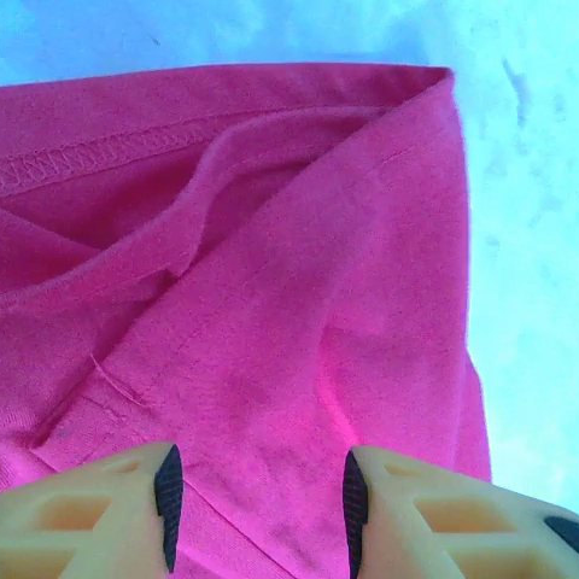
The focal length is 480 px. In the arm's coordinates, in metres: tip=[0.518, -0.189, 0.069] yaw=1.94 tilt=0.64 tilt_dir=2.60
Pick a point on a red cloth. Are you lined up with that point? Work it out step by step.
Red cloth: at (209, 258)
Going straight down, the gripper lands at: (190, 412)
Gap right in the image ~ 0.007 m
Gap up in the image ~ 0.041 m
Image right, in the arm's axes = (cos(yaw), sin(yaw)) = (cos(1.94), sin(1.94)) = (-0.361, 0.933)
Image up, in the arm's axes = (-sin(yaw), cos(yaw)) = (-0.933, -0.361)
Move = gap right * image right + gap up * image up = 0.007 * (-0.361, 0.933) + 0.041 * (-0.933, -0.361) = (-0.041, -0.008) m
Goal = tip + move = (0.518, -0.189) + (-0.041, -0.008) = (0.477, -0.197) m
Distance to move = sqrt((-0.041)**2 + (-0.008)**2) = 0.042 m
Lined up (within 0.02 m)? 0.042 >= 0.02, so no
